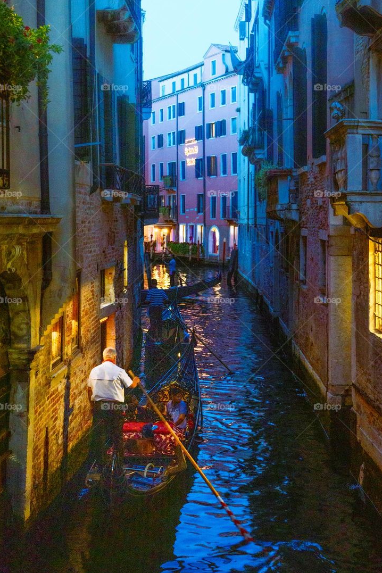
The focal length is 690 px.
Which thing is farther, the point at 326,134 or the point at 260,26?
the point at 260,26

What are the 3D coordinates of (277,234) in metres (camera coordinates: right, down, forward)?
(2.27, -1.35, 17.92)

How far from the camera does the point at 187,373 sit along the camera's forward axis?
11102 mm

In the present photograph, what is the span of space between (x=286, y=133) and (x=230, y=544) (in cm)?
950

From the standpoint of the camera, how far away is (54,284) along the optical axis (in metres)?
6.84

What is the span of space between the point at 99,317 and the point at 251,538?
3.99 metres

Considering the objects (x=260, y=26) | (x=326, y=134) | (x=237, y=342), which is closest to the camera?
(x=326, y=134)

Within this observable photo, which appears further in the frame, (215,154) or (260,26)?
(215,154)

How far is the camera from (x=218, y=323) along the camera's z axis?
20.5 meters

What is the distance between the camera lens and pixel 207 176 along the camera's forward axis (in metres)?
41.5

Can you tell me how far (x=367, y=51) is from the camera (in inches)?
292

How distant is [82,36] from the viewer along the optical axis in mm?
8331

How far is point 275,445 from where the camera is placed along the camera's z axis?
10.1 metres

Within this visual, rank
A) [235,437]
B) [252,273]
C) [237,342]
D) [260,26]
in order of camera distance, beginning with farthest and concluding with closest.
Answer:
[252,273], [260,26], [237,342], [235,437]

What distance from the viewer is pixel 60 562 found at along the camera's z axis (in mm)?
6305

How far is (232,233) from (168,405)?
29947 millimetres

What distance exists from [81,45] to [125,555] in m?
5.68

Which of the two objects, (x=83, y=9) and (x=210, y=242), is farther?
(x=210, y=242)

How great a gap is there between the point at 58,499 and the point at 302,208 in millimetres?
7679

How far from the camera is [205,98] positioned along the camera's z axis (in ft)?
137

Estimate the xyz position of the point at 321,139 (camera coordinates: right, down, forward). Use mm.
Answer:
(2007, -2256, 10512)

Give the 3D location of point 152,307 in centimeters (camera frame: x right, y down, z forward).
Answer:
(-81, 45, 1453)

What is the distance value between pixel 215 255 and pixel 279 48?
25.9 metres
